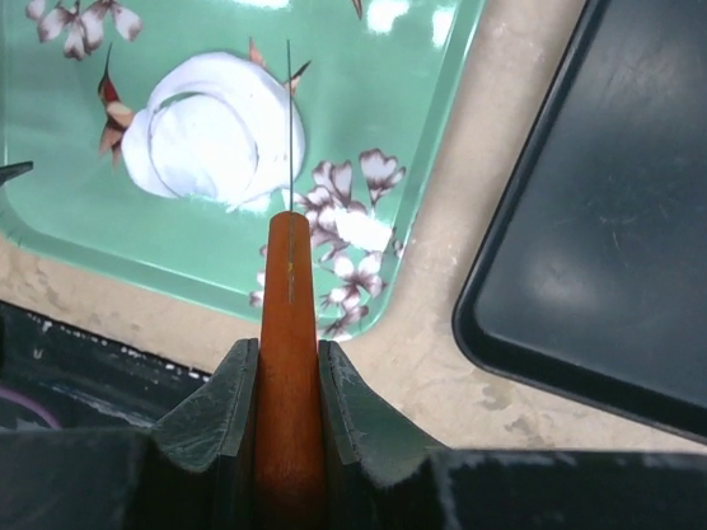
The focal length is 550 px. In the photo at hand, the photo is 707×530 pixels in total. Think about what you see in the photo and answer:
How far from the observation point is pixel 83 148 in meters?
0.368

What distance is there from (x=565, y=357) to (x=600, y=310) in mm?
40

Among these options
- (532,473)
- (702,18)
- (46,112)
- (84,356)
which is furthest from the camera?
(84,356)

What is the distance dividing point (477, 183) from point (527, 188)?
29mm

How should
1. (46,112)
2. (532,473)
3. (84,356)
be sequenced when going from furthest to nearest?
(84,356) → (46,112) → (532,473)

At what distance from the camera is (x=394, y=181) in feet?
1.159

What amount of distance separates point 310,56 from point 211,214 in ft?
0.409

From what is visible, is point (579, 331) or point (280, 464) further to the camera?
point (579, 331)

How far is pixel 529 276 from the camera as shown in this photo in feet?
1.210

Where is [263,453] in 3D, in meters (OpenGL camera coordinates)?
(-0.017, -0.035, -0.103)

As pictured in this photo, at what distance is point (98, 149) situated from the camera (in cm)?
36.7

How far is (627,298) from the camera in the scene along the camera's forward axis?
0.367 metres

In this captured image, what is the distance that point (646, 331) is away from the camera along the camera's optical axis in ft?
1.227

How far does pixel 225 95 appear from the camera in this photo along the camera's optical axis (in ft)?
1.093

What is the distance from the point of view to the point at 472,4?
1.018ft

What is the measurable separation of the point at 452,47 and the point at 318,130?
9.1 cm

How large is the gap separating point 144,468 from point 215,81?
33.0cm

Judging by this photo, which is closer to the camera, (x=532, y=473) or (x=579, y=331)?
(x=532, y=473)

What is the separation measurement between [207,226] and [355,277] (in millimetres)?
109

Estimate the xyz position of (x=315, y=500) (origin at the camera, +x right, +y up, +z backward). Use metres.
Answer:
(-0.007, -0.042, -0.098)

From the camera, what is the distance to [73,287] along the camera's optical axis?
0.418 meters

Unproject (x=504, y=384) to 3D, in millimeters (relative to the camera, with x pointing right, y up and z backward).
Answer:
(106, -85, -404)
